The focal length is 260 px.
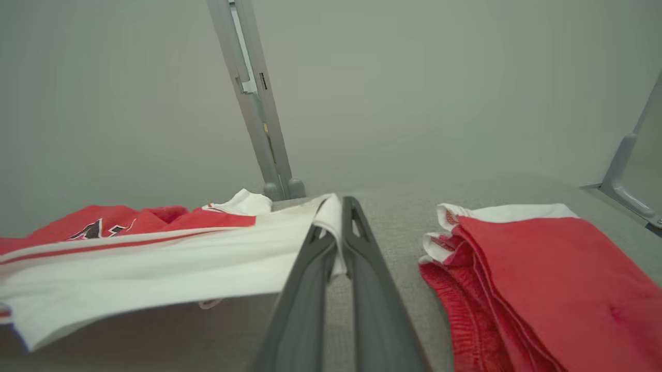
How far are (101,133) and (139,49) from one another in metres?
0.221

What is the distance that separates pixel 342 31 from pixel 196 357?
0.558m

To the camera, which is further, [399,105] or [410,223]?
[399,105]

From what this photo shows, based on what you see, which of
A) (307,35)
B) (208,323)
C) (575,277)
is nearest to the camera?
(575,277)

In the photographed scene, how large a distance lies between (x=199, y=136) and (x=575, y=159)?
100.4cm

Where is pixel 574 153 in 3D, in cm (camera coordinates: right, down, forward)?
(68.1, -8.7, 68.0)

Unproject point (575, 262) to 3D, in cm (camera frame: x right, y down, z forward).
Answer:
(18.2, 5.8, 18.1)

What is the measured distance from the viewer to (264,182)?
666 millimetres

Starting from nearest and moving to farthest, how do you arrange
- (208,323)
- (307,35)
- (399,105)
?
1. (208,323)
2. (307,35)
3. (399,105)

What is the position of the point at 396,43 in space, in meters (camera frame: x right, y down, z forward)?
(0.139, -0.293, 0.521)

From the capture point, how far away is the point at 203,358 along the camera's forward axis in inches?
7.60

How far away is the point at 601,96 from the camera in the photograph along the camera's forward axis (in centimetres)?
59.8

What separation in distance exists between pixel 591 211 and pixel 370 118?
1.383 ft

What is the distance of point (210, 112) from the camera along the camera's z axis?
0.566 meters

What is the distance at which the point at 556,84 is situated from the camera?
1.902 ft

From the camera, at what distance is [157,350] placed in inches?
7.97

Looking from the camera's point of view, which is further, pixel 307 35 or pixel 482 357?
pixel 307 35

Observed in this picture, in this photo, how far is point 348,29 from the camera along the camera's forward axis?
1.655 feet

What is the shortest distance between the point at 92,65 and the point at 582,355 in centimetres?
79.9

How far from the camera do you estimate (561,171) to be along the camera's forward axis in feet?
2.320

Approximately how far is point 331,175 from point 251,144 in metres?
0.217

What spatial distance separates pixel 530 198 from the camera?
336 mm

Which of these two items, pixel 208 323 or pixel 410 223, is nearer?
pixel 208 323
